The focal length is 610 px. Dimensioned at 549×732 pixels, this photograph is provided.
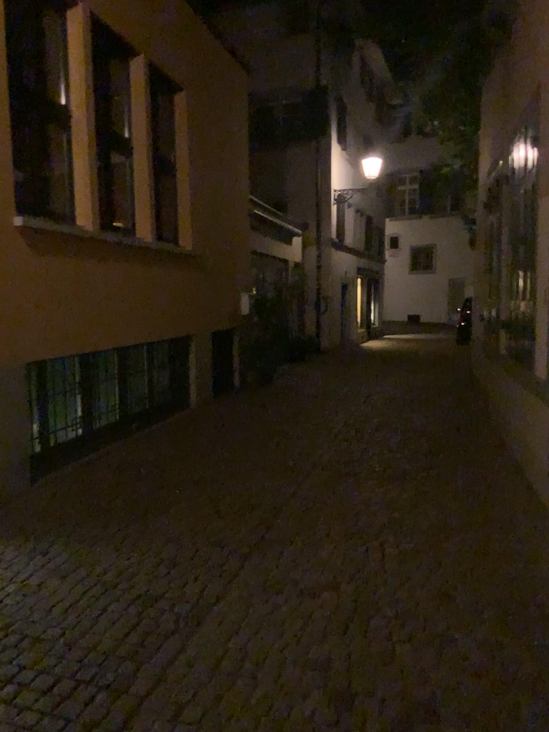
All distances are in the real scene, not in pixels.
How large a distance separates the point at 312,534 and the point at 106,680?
5.65 feet

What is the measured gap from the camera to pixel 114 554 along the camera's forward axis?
3.61 metres

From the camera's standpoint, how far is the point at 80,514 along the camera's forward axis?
4219mm

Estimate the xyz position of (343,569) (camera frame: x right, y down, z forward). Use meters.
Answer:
(0.39, 1.19, 3.41)

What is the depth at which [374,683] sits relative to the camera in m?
2.42

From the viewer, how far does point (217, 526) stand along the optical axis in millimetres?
4078

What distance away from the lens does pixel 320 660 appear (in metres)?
2.58

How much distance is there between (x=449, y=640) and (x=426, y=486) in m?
2.14

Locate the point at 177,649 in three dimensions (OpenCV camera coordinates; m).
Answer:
(-0.43, 1.29, 2.69)

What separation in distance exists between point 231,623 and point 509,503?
92.3 inches

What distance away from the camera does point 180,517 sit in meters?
4.22

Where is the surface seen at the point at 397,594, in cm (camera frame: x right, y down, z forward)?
(63, 121, 310)

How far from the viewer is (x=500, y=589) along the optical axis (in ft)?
10.2

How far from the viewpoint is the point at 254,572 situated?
3.42 metres

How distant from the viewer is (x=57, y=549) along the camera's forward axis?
368cm
